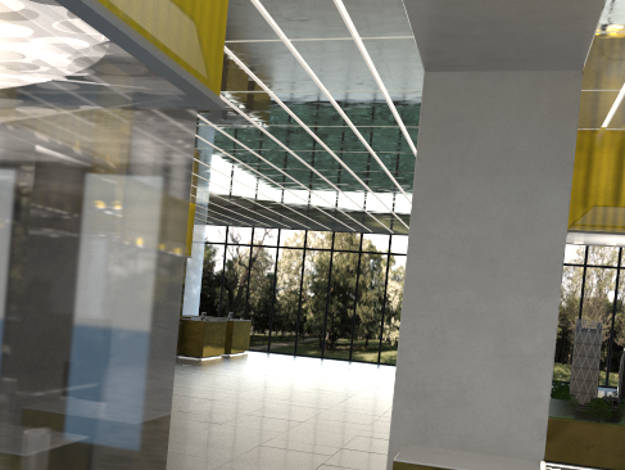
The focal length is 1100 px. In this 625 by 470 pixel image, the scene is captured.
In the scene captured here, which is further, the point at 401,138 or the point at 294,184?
the point at 294,184

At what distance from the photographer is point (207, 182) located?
34.4 m

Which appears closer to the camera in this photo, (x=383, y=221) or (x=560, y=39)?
(x=560, y=39)

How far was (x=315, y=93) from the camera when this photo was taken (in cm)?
1888

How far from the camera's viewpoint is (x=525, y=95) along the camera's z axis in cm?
1415

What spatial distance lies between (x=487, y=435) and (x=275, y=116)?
355 inches

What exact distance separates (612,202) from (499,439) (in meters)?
8.74

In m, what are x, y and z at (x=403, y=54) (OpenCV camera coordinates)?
(1.09, -2.35, 15.92)

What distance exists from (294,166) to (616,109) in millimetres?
10492

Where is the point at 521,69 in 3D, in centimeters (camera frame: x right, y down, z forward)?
(219, -183, 1411)

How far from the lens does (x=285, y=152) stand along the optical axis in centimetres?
2639

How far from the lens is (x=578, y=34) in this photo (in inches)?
486

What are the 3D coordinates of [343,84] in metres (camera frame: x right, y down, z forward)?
(0.39, -2.28, 18.07)

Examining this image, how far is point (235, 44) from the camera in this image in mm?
15399

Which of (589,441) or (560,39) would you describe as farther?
(589,441)

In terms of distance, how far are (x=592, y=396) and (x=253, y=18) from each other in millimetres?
12826

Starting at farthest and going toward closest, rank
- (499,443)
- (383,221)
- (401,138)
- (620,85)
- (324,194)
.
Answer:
(383,221) → (324,194) → (401,138) → (620,85) → (499,443)

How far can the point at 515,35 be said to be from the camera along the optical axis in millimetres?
12421

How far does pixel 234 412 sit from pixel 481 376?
11.5 metres

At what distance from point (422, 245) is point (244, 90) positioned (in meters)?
5.73

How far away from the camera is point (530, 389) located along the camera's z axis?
45.6 feet

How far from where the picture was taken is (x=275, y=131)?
23.3 meters

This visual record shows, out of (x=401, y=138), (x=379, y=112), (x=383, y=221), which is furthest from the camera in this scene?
(x=383, y=221)
